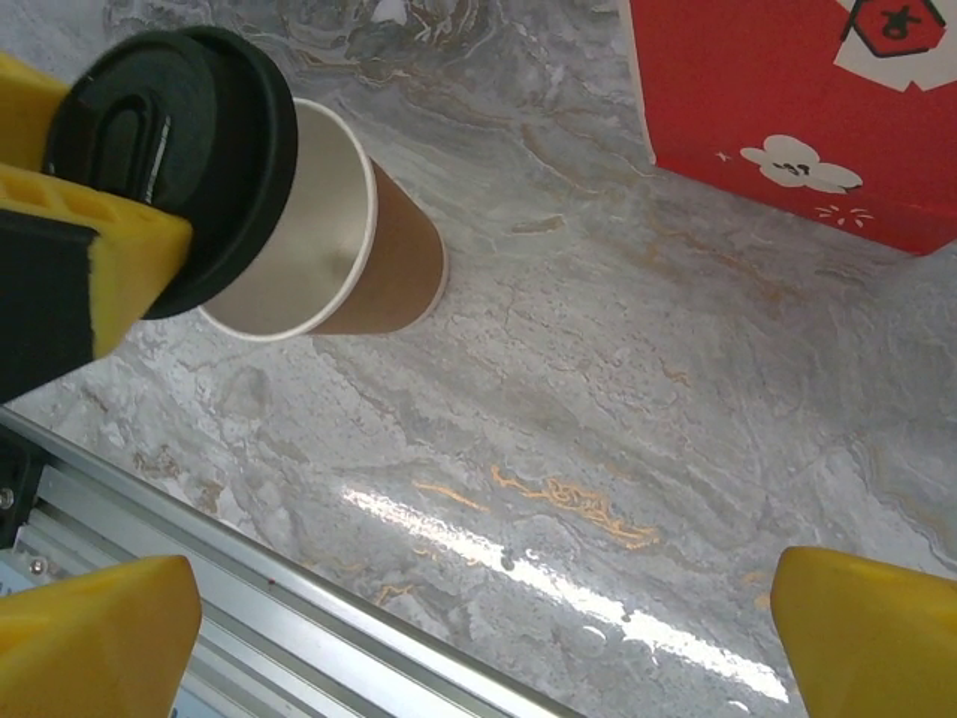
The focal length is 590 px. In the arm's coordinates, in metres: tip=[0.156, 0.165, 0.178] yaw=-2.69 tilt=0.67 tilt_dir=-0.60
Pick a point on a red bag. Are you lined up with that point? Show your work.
Red bag: at (812, 108)
Going straight down, the gripper lands at: (631, 489)
Gap right in the picture ≈ 0.064 m
Gap up in the picture ≈ 0.105 m
Picture right, in the arm's axes = (cos(yaw), sin(yaw)) = (cos(-2.69), sin(-2.69)) = (-0.900, -0.436)
Picture up, in the arm's axes = (-sin(yaw), cos(yaw)) = (0.436, -0.900)
Move = gap right × picture right + gap up × picture up = 0.064 × (-0.900, -0.436) + 0.105 × (0.436, -0.900) = (-0.012, -0.122) m
Target = tip + move = (0.156, 0.165) + (-0.012, -0.122) = (0.144, 0.043) m
Distance to move = √((-0.012)² + (-0.122)²) = 0.123 m
Lined up (within 0.02 m)? 0.123 ≥ 0.02, so no
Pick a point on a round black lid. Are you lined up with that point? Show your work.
Round black lid: at (177, 126)
Going straight down, the gripper lands at: (631, 489)
Gap right in the picture ≈ -0.095 m
Gap up in the picture ≈ 0.108 m
Picture right, in the arm's axes = (cos(yaw), sin(yaw)) = (cos(-2.69), sin(-2.69)) = (-0.900, -0.436)
Picture up, in the arm's axes = (-sin(yaw), cos(yaw)) = (0.436, -0.900)
Move = gap right × picture right + gap up × picture up = -0.095 × (-0.900, -0.436) + 0.108 × (0.436, -0.900) = (0.133, -0.056) m
Target = tip + move = (0.156, 0.165) + (0.133, -0.056) = (0.289, 0.109) m
Distance to move = √(0.133² + (-0.056)²) = 0.144 m
Lined up (within 0.02 m)? 0.144 ≥ 0.02, so no
